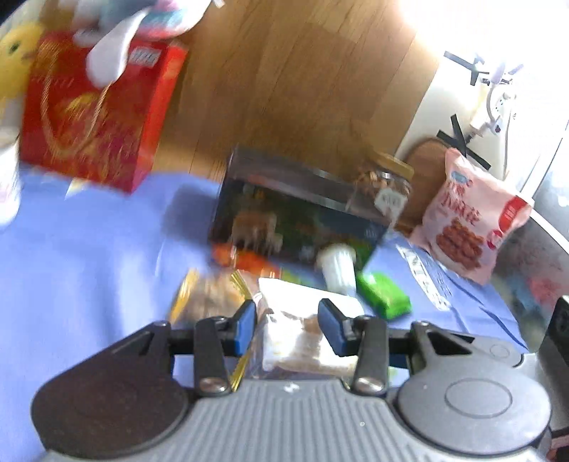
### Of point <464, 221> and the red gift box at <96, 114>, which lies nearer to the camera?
the red gift box at <96, 114>

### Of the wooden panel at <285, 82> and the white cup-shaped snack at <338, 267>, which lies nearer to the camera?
the white cup-shaped snack

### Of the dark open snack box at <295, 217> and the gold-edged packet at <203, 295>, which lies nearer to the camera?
the gold-edged packet

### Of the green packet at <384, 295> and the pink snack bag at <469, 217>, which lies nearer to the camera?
the green packet

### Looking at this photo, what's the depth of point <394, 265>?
40.1 cm

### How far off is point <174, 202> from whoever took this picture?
29.9 cm

